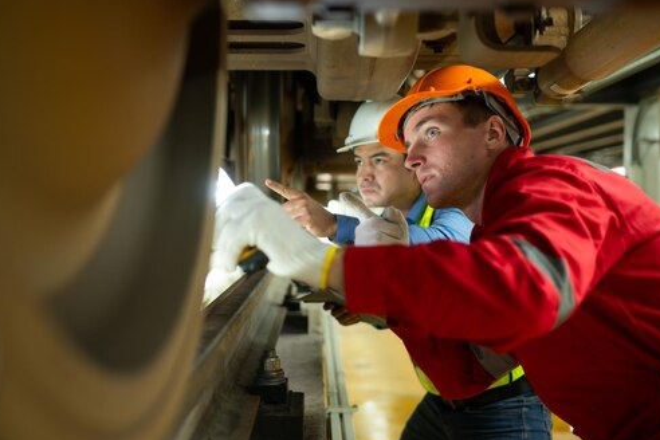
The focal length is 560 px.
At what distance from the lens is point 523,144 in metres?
1.46

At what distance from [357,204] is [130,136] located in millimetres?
1427

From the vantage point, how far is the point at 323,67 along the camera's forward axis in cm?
116

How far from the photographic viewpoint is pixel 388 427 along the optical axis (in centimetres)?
319

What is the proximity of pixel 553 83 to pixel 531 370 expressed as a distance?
24.7 inches

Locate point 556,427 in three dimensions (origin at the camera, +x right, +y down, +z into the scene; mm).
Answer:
(1301, 1196, 3254)

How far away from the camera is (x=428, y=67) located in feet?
6.05

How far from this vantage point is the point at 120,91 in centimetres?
61

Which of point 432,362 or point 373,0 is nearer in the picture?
point 373,0

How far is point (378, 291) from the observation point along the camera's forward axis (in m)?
0.81

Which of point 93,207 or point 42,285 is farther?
point 93,207

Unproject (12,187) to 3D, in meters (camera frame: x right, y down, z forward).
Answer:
(-0.25, -0.03, 0.43)

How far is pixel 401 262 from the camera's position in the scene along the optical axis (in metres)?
0.81

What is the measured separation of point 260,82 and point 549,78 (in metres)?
1.69

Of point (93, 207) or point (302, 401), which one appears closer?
point (93, 207)

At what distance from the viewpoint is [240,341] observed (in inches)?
55.7

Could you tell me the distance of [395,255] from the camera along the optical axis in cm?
82

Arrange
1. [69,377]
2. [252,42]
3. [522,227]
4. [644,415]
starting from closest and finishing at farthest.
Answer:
[69,377] → [522,227] → [644,415] → [252,42]

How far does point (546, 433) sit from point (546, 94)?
111 centimetres

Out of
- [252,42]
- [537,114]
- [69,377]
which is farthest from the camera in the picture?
[537,114]

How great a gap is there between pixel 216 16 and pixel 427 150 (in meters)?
0.73

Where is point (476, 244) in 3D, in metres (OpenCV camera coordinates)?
(0.21, 0.04, 0.80)

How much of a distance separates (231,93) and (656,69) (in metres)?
2.47
